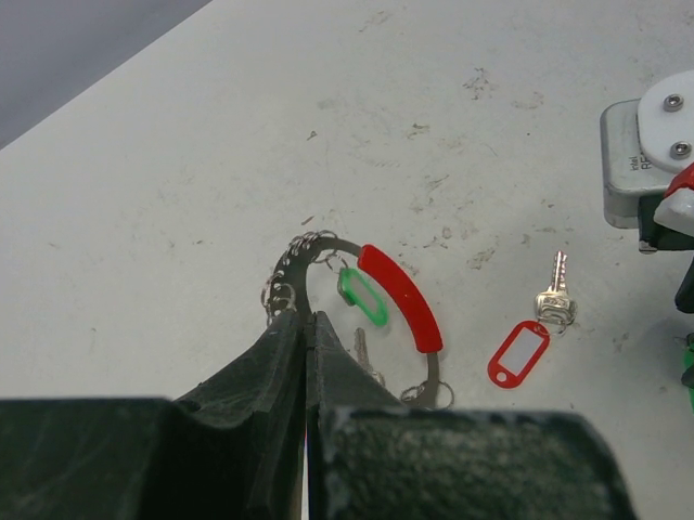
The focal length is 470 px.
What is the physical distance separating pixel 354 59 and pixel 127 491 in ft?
1.596

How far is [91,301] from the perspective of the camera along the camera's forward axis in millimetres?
399

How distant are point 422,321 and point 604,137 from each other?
7.03 inches

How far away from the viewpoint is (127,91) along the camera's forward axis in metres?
0.525

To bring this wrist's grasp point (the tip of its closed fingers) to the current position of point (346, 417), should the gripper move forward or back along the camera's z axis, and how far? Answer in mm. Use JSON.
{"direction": "back", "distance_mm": 116}

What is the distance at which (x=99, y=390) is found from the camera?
1.170 feet

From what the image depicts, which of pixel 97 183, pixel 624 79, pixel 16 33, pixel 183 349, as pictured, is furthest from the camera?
pixel 16 33

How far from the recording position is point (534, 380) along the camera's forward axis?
0.297m

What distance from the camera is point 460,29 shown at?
45.3 centimetres

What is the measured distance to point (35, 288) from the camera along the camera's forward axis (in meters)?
0.420

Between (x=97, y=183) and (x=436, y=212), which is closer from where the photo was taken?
(x=436, y=212)

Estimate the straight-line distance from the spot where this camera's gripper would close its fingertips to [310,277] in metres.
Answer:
0.212

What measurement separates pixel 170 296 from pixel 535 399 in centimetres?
28.3

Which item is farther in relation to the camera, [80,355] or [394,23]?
[394,23]

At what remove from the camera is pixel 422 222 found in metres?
0.365

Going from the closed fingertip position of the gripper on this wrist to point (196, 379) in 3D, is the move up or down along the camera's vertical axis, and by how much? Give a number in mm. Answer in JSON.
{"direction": "down", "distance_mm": 71}

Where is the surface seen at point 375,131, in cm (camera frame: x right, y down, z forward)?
(2.5, -11.3, 41.7)

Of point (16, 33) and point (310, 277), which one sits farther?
point (16, 33)

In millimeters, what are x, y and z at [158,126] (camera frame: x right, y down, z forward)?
(-198, -141, 484)

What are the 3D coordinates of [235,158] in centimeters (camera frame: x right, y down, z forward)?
(-10.5, -9.6, 43.9)

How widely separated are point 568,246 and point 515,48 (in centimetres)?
20.3

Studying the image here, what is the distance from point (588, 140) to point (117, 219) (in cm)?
41.2

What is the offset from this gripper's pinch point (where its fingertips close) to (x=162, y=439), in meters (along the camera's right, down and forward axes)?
(-0.001, -0.005, -0.113)

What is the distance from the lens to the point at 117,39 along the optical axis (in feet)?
1.856

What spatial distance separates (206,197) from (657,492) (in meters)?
0.385

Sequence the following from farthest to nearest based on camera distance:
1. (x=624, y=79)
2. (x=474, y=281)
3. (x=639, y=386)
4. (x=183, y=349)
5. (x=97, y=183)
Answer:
(x=97, y=183) > (x=624, y=79) > (x=183, y=349) > (x=474, y=281) > (x=639, y=386)

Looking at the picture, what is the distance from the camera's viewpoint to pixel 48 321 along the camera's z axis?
0.399 meters
